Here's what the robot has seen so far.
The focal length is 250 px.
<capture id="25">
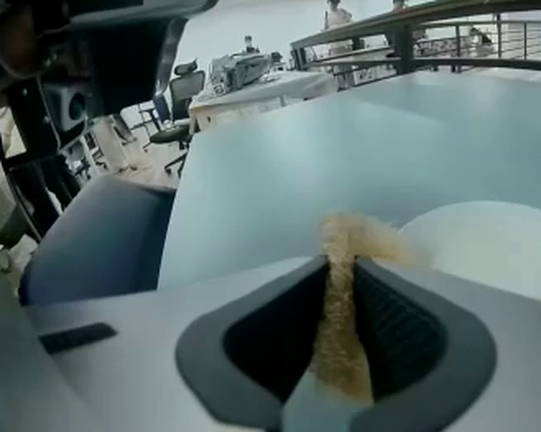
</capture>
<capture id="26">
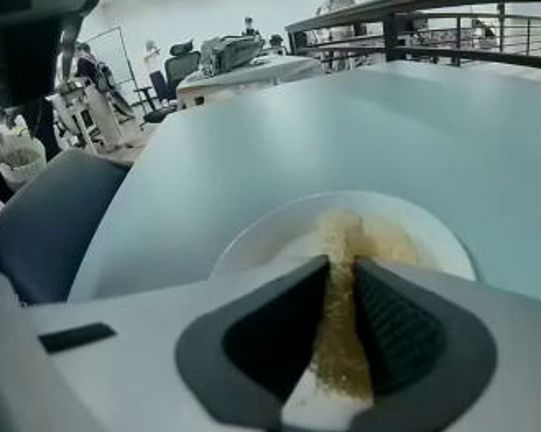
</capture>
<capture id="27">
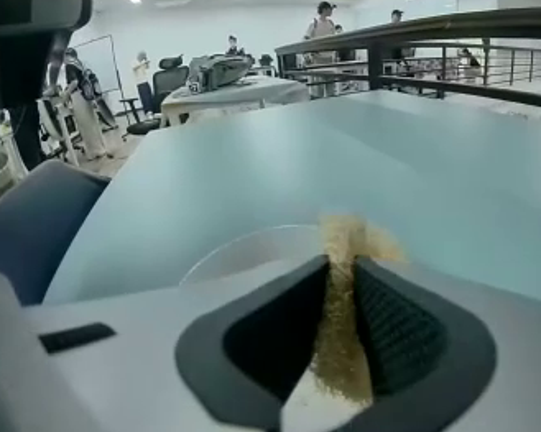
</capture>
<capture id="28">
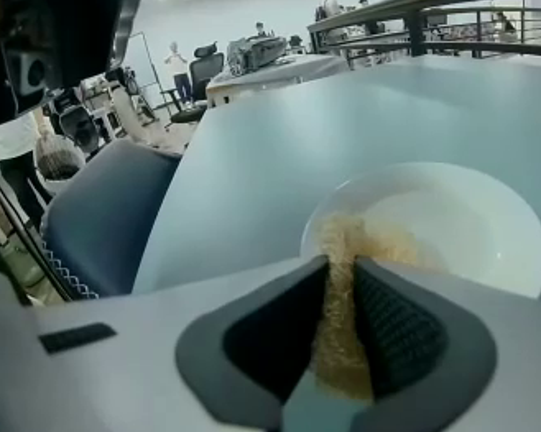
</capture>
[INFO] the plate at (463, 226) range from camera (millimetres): 146
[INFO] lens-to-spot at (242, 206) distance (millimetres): 264
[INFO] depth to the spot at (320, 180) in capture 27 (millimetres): 326
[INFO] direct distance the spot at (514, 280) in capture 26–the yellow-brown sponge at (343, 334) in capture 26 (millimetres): 114
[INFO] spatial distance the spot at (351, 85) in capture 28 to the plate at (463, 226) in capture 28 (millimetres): 519
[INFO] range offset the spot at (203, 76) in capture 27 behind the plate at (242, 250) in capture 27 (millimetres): 1187
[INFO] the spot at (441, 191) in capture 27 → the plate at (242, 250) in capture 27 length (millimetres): 226
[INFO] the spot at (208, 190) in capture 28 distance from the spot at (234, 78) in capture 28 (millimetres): 1368
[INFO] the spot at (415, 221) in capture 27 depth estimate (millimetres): 223
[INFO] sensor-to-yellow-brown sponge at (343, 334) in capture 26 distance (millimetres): 111
